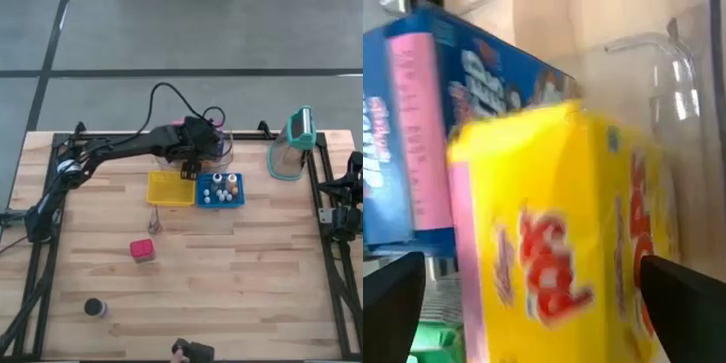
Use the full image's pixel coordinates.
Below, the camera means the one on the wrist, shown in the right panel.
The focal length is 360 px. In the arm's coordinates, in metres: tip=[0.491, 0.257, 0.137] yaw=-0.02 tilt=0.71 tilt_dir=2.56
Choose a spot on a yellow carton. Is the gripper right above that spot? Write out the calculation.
Yellow carton: at (564, 246)
Going straight down, the gripper lands at: (534, 268)
Gap right in the picture ≈ 0.023 m
Gap up in the picture ≈ 0.010 m
Picture right, in the arm's axes = (cos(yaw), sin(yaw)) = (cos(-0.02), sin(-0.02)) = (1.000, -0.020)
Picture up, in the arm's axes = (-sin(yaw), cos(yaw)) = (0.020, 1.000)
Move = gap right × picture right + gap up × picture up = 0.023 × (1.000, -0.020) + 0.010 × (0.020, 1.000) = (0.023, 0.010) m
Goal = tip + move = (0.491, 0.257) + (0.023, 0.010) = (0.514, 0.267) m
Distance to move = √(0.023² + 0.010²) = 0.025 m
Lined up (within 0.02 m)? 0.025 ≥ 0.02, so no
